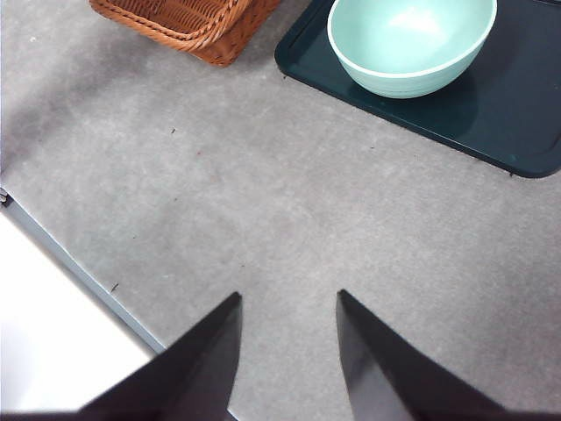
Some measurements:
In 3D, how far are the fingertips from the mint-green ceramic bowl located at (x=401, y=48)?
My estimate: 29.7 centimetres.
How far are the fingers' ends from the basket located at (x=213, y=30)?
Approximately 29.3 centimetres.
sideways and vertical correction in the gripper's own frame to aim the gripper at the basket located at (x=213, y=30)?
The alignment correction needed for the basket located at (x=213, y=30) in the gripper's own frame is 6.4 centimetres to the left and 9.2 centimetres up.
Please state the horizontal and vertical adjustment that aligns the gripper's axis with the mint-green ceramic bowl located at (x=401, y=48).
The sideways and vertical offset from the gripper's axis to the mint-green ceramic bowl located at (x=401, y=48) is 9.9 centimetres to the right and 7.8 centimetres up.
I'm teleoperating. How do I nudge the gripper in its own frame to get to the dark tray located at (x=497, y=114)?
The dark tray is 15.9 centimetres to the right, 3.0 centimetres up and 20.4 centimetres forward.
